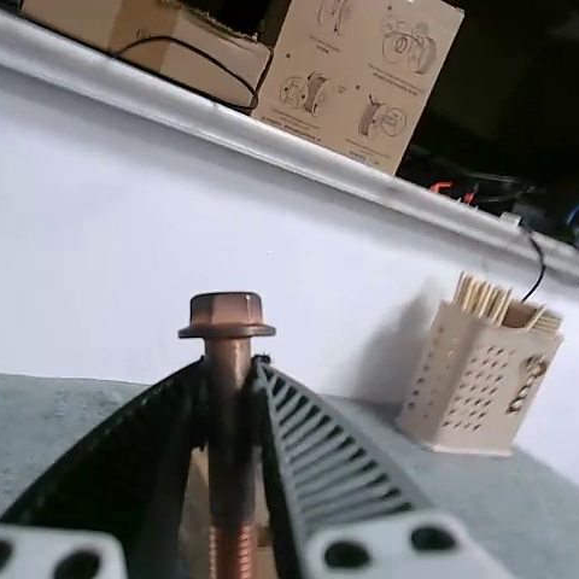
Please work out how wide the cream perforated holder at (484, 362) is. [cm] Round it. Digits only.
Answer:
13
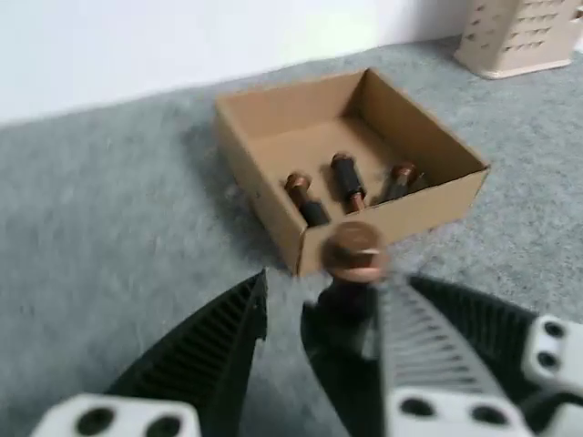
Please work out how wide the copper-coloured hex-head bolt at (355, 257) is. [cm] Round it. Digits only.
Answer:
2
